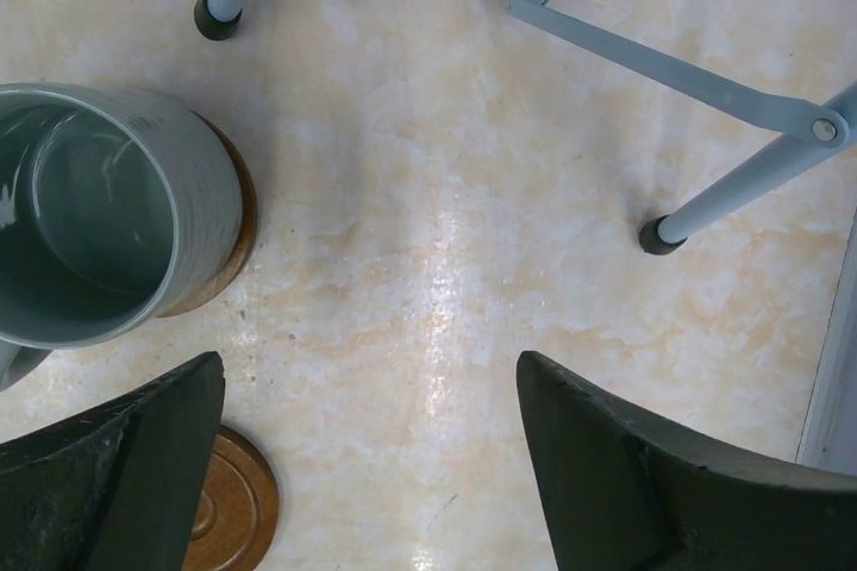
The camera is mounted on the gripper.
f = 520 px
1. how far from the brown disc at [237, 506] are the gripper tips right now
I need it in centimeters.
19.2 centimetres
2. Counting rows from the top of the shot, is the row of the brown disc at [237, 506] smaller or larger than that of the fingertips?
larger
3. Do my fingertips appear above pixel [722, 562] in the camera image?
yes
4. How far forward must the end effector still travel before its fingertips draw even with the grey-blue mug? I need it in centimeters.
10.9 centimetres
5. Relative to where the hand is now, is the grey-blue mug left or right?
left
